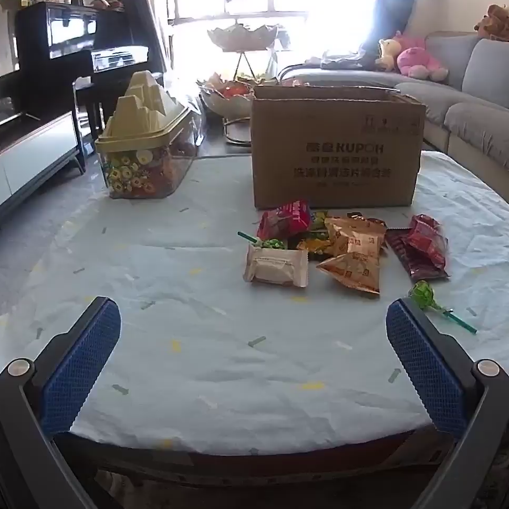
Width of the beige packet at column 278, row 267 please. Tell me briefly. I'd estimate 3.3 cm.
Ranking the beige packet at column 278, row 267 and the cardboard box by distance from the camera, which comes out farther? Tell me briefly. Farther: the cardboard box
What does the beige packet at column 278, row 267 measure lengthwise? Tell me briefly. I make the beige packet at column 278, row 267 about 5.9 cm.
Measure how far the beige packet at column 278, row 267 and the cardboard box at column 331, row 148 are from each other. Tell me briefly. Just about 17.7 cm.
